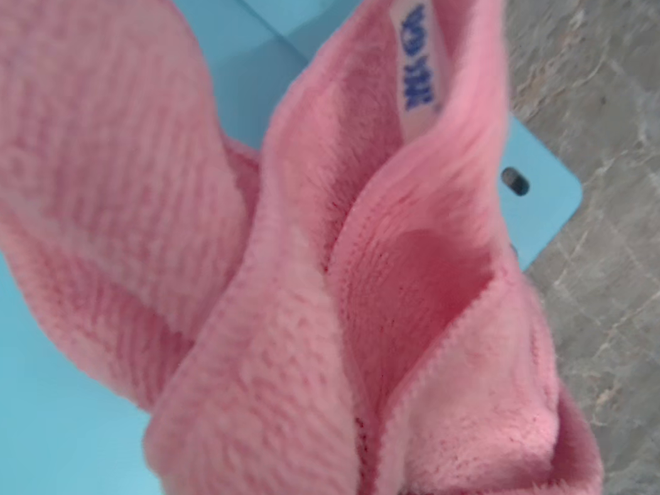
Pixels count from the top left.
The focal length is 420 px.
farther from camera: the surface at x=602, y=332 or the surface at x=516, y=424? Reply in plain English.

It would be the surface at x=602, y=332.

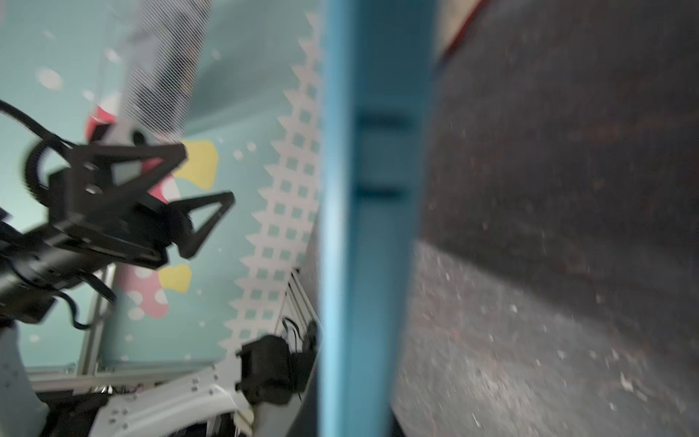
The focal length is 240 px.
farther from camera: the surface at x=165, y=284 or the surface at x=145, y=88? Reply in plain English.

It would be the surface at x=165, y=284.

